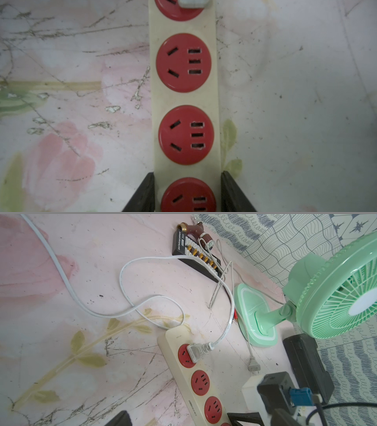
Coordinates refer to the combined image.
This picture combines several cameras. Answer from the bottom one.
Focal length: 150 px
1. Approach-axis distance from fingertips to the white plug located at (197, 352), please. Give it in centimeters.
13.6
